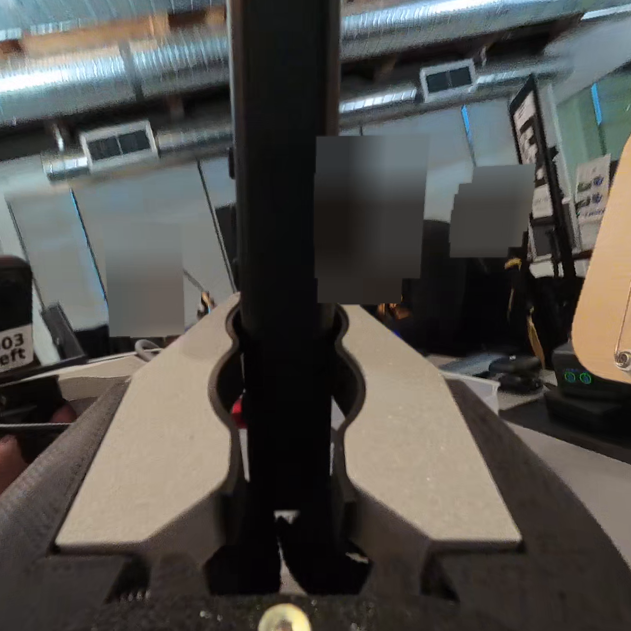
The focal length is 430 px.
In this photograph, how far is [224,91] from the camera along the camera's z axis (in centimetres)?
488.1

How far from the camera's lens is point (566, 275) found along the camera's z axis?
41.57 inches

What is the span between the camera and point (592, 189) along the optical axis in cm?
329.7

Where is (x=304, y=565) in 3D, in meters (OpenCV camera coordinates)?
(-0.004, 0.070, 0.114)

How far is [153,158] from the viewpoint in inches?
173.08

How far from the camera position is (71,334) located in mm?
1721

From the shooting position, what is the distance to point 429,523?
6.5 cm

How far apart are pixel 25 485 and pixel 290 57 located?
0.301 feet

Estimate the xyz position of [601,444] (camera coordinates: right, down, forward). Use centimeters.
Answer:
(29.6, 14.0, 46.0)

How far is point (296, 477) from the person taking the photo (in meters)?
0.115

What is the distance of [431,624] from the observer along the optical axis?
0.049 meters

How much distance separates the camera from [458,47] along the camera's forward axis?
17.323 feet

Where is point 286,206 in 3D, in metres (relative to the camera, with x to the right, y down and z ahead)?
(-0.007, -0.023, 0.093)
